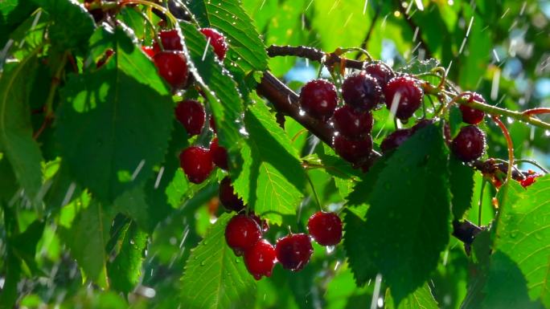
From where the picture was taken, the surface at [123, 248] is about 84.4 centimetres away.
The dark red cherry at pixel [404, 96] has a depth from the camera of 73.6 centimetres.
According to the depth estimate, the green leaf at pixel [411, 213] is 68.0 centimetres from the camera.
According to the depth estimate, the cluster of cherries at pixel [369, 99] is 73.9 centimetres from the camera.
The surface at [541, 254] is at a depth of 72.5 centimetres.
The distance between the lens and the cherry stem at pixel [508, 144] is 73.2 centimetres.
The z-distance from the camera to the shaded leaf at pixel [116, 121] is 62.1 centimetres.
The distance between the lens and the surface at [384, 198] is 68.5 centimetres.
